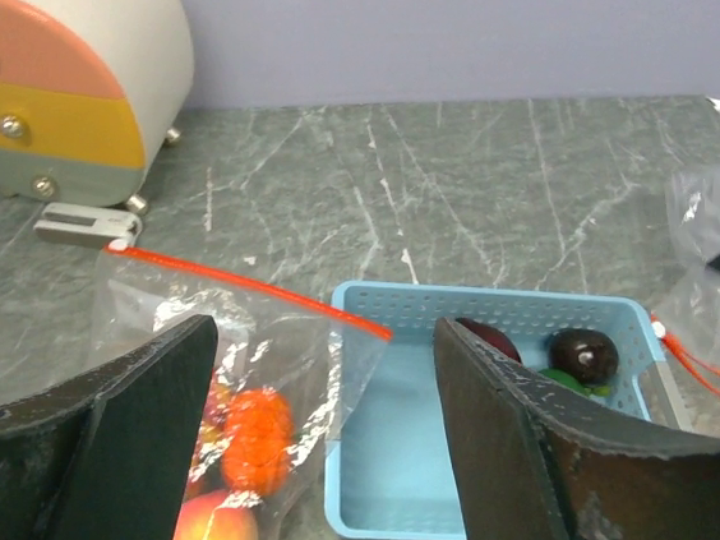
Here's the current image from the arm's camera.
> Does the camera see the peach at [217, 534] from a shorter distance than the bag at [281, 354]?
yes
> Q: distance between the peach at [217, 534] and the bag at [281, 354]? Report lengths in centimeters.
The distance is about 13.6 centimeters.
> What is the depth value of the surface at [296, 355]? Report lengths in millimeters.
That's 406 millimeters.
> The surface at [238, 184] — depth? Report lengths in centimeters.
61.6 centimeters, roughly.
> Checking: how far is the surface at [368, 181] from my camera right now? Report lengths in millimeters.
Depth: 645 millimeters.
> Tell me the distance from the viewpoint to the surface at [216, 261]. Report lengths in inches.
The camera is 21.6 inches from the surface at [216, 261].
